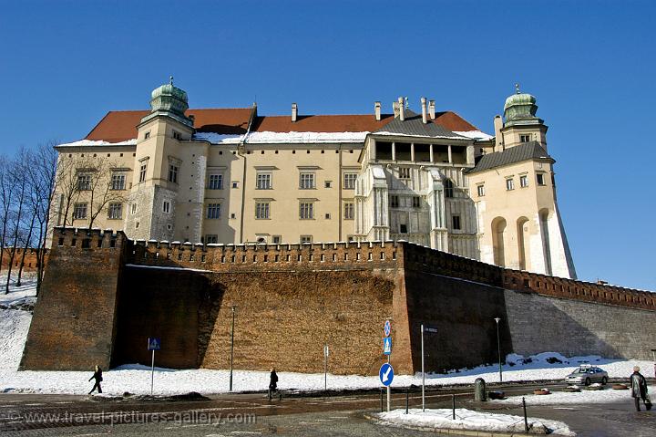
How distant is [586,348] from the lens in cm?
4625

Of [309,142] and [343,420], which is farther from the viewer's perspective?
[309,142]

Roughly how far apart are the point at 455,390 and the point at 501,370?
9332mm

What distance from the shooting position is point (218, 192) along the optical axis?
197 feet

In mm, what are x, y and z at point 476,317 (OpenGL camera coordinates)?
(10023, -6723, -41094)

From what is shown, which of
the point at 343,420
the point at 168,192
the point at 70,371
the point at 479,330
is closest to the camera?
the point at 343,420

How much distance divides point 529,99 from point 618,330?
24.7 m

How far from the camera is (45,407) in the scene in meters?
20.8

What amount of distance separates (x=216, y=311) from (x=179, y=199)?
23.6 metres

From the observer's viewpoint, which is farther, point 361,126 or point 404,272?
point 361,126

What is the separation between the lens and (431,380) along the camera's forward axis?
34.2 metres

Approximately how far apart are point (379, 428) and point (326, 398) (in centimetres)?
1086

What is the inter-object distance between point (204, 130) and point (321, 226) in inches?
657

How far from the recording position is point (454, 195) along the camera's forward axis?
187 ft

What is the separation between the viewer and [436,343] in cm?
3725

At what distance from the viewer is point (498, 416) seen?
16328mm

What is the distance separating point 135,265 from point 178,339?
17.9 ft

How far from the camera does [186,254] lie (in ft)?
129

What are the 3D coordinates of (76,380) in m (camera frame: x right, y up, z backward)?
(-12.72, -8.19, -30.66)

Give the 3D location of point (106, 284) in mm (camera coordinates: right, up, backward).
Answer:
(-12964, -3833, -35469)

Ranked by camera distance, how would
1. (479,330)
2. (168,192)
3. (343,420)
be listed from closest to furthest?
(343,420) < (479,330) < (168,192)

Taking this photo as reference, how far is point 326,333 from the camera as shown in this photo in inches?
1430

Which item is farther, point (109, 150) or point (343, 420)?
point (109, 150)
